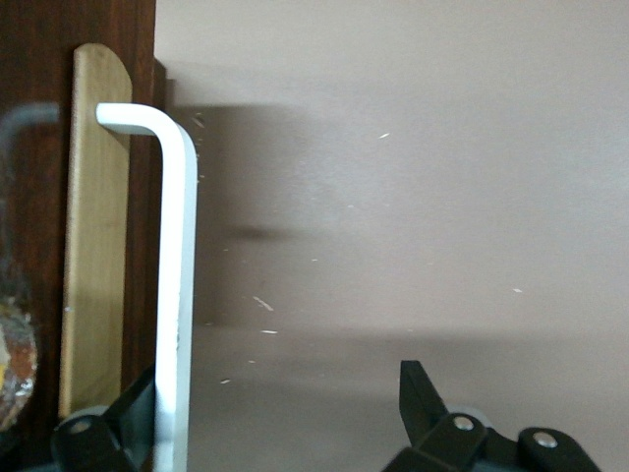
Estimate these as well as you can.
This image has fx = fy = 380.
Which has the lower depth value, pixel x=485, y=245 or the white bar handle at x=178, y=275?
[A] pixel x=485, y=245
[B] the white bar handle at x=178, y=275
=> [B] the white bar handle at x=178, y=275
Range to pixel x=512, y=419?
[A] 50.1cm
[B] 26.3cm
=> [B] 26.3cm
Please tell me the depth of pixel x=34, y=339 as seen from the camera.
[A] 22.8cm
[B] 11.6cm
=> [B] 11.6cm
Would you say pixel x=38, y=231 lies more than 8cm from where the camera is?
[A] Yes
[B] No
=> [A] Yes
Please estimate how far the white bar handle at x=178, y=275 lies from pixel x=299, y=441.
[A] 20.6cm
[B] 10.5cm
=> [A] 20.6cm
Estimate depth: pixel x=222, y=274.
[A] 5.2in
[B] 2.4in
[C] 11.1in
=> [C] 11.1in
